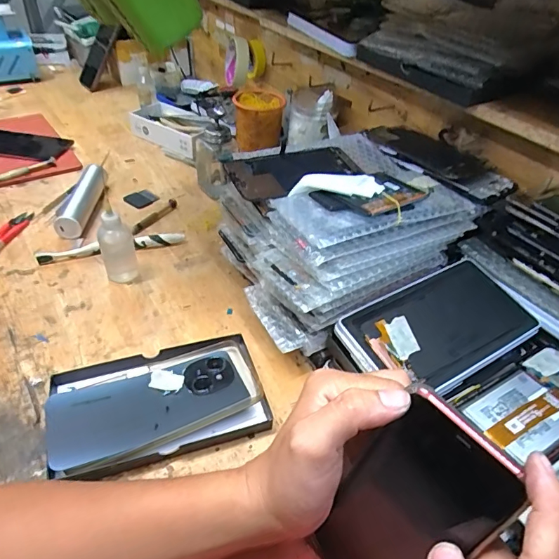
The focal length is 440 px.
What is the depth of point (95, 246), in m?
0.546
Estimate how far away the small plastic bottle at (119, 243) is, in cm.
50.3
